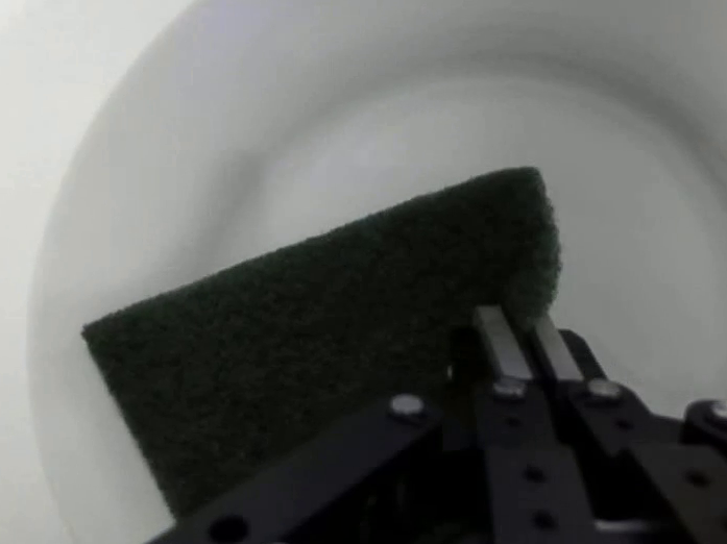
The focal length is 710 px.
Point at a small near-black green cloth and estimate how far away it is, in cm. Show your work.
Position in the image: (301, 335)
Edges: (129, 424), (551, 210)
Apparent size = √((551 − 129)² + (424 − 210)²) = 473 px
Real size ≈ 11.5 cm
Distance from the camera = focal length × real size ÷ apparent size = 710 × 11.5 ÷ 473 = 17.3 cm
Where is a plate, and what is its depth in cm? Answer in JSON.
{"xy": [417, 53], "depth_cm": 19.1}
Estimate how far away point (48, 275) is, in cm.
17.7
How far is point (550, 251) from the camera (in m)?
0.174
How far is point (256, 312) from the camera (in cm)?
17.2
